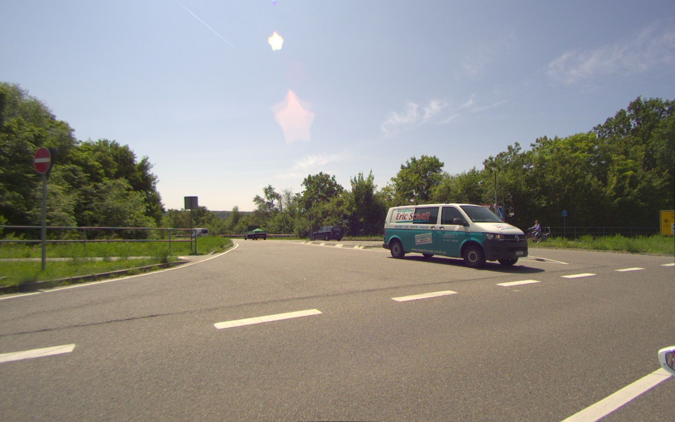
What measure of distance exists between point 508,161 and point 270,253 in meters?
31.3

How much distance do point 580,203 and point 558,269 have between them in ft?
99.6

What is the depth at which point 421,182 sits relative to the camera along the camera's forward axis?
148 feet

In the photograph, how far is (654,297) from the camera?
646cm

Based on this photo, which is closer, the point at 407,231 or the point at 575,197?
the point at 407,231

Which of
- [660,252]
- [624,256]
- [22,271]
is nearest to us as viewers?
[22,271]

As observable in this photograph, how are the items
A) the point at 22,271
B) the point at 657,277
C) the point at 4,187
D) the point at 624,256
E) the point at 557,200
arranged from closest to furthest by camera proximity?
the point at 22,271, the point at 657,277, the point at 624,256, the point at 4,187, the point at 557,200

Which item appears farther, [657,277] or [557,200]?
[557,200]

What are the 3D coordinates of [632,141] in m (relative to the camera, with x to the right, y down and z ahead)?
(33.23, -7.86, 39.37)

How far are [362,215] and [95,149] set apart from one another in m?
27.5

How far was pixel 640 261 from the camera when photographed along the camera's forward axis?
11.9 m

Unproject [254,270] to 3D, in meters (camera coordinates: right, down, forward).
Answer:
(-2.27, 1.44, 9.18)

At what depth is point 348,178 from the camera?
1605 inches

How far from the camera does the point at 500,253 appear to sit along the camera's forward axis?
972 centimetres

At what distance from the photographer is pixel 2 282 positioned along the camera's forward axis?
262 inches

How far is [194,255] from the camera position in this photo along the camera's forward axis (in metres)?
13.9

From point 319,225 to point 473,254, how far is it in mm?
35666

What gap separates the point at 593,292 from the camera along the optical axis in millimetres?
6715

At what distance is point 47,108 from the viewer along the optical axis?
2928cm

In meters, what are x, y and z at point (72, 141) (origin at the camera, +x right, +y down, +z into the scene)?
(-23.16, -5.99, 29.95)

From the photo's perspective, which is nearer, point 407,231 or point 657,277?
point 657,277

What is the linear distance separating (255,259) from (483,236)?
734 centimetres

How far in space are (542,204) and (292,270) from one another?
33443mm
